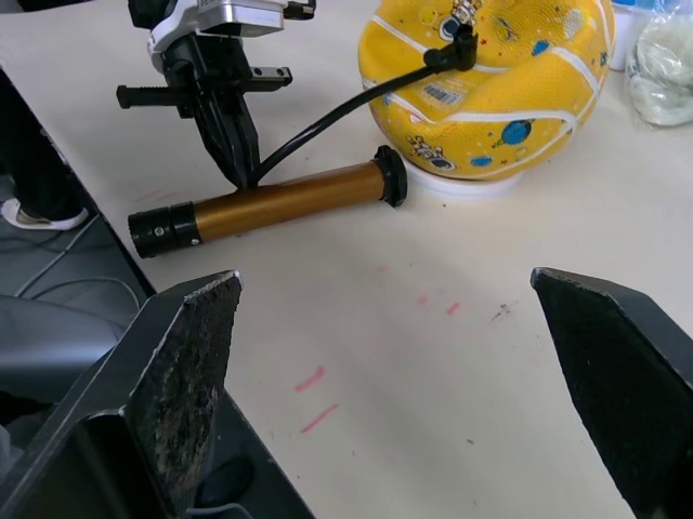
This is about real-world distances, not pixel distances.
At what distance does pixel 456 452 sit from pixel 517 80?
21.2 centimetres

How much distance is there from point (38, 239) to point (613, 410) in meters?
1.52

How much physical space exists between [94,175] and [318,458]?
300mm

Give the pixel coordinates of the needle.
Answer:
[459, 45]

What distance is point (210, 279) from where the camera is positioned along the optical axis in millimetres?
92

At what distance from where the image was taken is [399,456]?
208 millimetres

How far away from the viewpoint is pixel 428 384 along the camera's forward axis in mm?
232

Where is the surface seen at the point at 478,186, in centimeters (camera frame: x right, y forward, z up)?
(10.1, 32.4, 5.3)

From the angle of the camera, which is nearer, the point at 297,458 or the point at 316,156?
the point at 297,458

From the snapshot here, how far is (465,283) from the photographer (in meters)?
0.28

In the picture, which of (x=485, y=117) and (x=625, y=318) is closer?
(x=625, y=318)

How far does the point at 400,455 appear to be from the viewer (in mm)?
208

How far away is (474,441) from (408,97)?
0.22 meters

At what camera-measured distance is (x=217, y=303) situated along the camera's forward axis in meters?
0.09

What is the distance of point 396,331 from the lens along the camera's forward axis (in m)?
0.26

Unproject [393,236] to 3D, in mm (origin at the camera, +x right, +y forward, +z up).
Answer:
(34, 307, 14)

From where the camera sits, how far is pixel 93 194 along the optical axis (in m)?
0.34

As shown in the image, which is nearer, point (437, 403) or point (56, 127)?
point (437, 403)
